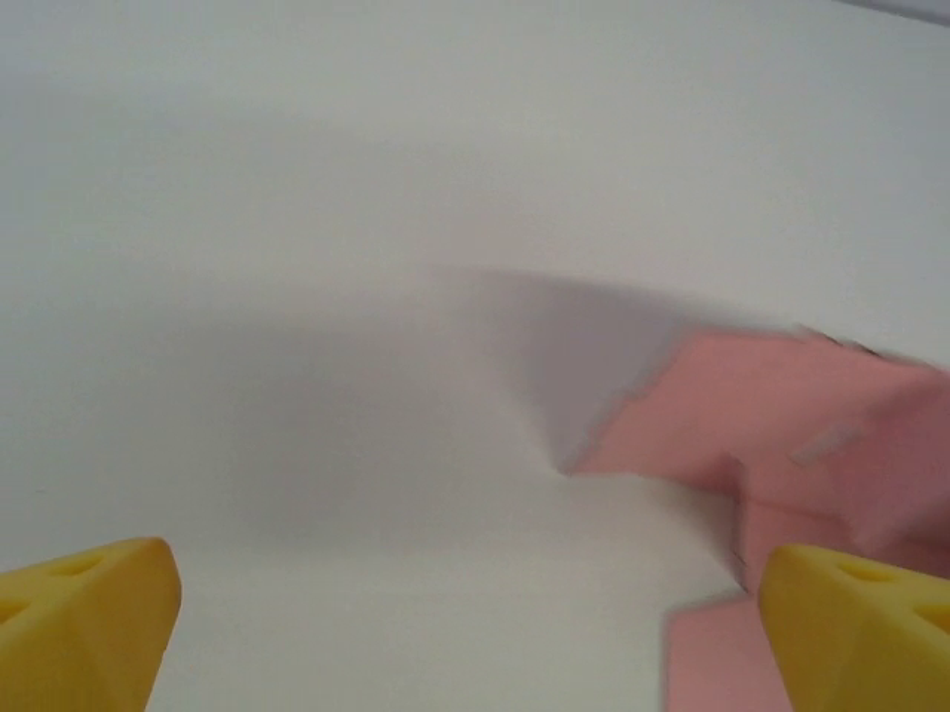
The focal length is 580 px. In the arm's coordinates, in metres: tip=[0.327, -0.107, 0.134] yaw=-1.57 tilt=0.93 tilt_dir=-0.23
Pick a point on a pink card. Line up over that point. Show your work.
Pink card: at (772, 430)
Going straight down, the gripper lands at: (377, 601)
Gap right in the picture ~ 0.133 m
Gap up in the picture ~ 0.058 m
Picture right, in the arm's axes = (cos(yaw), sin(yaw)) = (cos(-1.57), sin(-1.57)) = (0.001, -1.000)
Picture up, in the arm's axes = (-sin(yaw), cos(yaw)) = (1.000, 0.001)
Move = gap right * picture right + gap up * picture up = 0.133 * (0.001, -1.000) + 0.058 * (1.000, 0.001) = (0.058, -0.133) m
Target = tip + move = (0.327, -0.107) + (0.058, -0.133) = (0.385, -0.240) m
Length of the move = sqrt(0.058**2 + (-0.133)**2) = 0.145 m
Already lined up (within 0.02 m)? 0.145 >= 0.02, so no
